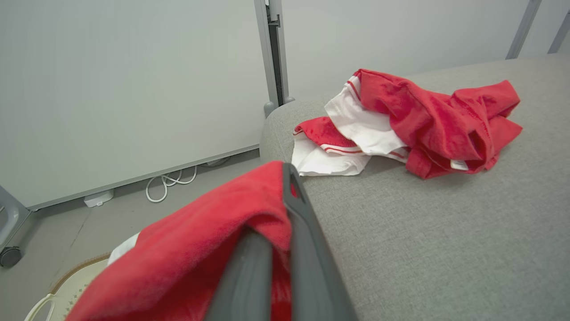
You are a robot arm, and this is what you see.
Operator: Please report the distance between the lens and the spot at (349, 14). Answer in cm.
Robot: That's 67.1 centimetres.
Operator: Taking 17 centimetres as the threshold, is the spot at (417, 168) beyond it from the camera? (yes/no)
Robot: yes
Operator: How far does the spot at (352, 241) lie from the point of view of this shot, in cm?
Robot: That's 22.0 centimetres.
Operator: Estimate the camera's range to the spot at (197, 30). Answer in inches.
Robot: It's 23.2 inches away.
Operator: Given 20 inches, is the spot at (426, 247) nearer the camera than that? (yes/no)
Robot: yes
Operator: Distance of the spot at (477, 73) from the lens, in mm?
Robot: 471 millimetres from the camera.
